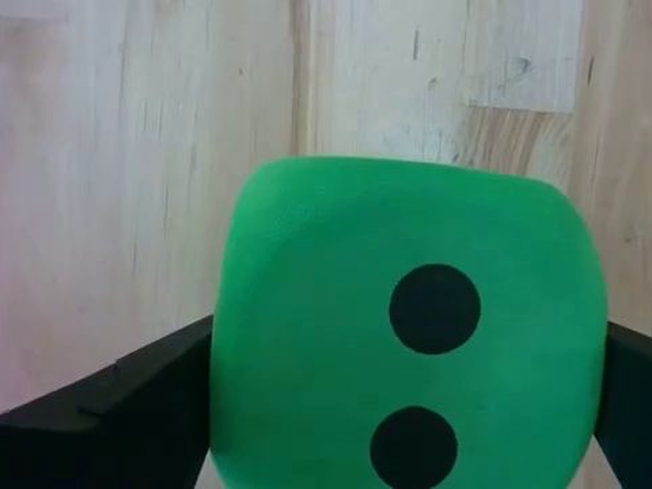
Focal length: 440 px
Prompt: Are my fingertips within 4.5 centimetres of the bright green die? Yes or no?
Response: Yes.

